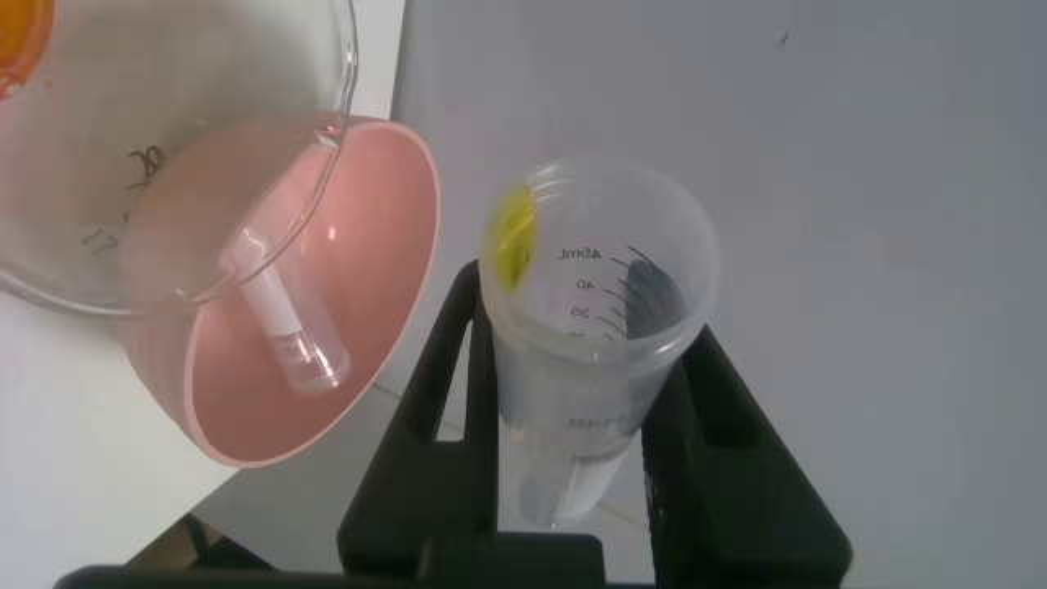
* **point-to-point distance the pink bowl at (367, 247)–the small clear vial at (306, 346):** 6 cm
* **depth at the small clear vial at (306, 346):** 25 cm
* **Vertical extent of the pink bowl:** 7 cm
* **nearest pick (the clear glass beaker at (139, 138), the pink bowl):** The clear glass beaker
